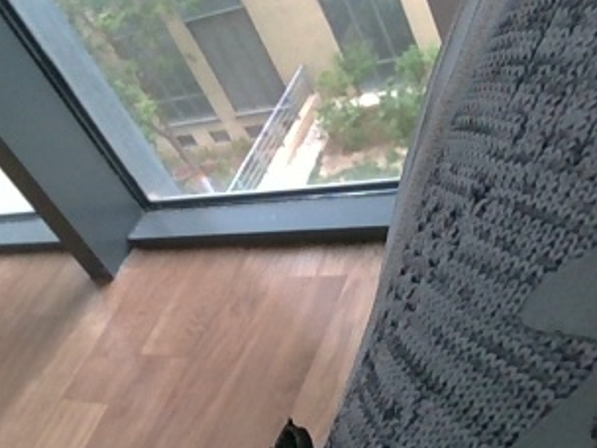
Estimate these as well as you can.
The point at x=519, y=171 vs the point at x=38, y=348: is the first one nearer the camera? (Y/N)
Y
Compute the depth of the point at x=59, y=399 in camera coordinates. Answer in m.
1.31 m
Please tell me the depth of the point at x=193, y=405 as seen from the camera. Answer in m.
1.17 m
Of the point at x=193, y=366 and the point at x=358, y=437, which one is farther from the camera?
the point at x=193, y=366
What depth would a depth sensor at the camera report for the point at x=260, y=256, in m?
1.40 m
